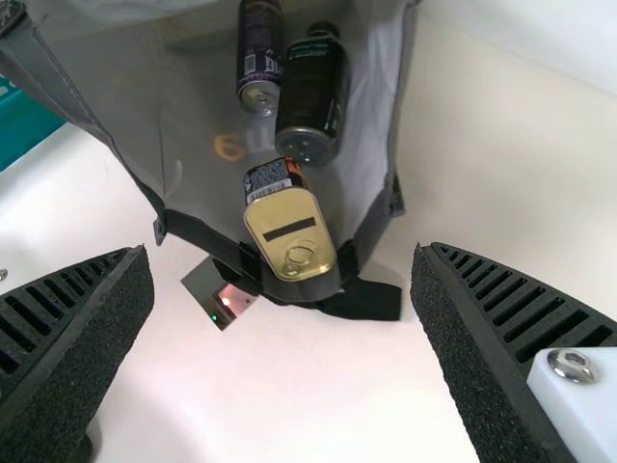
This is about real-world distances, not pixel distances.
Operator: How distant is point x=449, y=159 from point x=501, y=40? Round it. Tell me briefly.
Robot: 0.17 metres or so.
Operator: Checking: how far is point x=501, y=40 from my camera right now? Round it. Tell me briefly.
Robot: Depth: 0.42 metres.
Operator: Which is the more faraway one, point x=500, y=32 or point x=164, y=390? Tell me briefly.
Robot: Probably point x=500, y=32.
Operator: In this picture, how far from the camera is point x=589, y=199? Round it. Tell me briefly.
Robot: About 0.34 metres.
